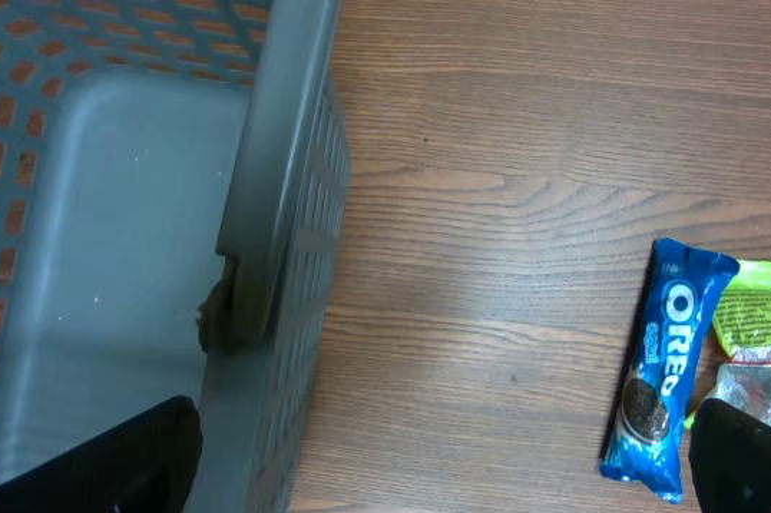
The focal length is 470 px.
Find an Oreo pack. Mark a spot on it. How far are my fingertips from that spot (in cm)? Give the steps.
Where the fingertips would meet: pixel (433, 423), depth ≈ 9.5 cm
Oreo pack: pixel (692, 272), depth ≈ 35.9 cm
Forward = object depth - fingertip depth = 35.9 - 9.5 = 26.4 cm
Right of the fingertips ≈ 19.8 cm
Down from the fingertips ≈ -2.3 cm
Total distance = √(forward² + right² + down²) = √(26.4² + 19.8² + (-2.3)²) = 33.1 cm
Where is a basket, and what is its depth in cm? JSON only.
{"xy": [165, 174], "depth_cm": 36.7}
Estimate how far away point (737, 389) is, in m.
0.366
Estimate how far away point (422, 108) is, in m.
0.395
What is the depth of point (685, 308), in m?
0.355
